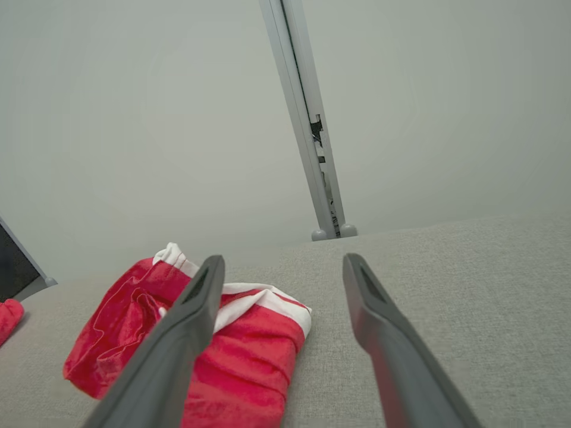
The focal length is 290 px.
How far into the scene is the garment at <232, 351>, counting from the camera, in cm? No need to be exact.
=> 21
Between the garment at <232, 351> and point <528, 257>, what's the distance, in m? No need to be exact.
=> 0.29
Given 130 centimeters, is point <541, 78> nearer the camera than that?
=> yep
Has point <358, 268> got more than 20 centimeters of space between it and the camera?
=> nope
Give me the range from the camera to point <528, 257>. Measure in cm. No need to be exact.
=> 28
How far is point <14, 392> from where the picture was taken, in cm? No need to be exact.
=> 29
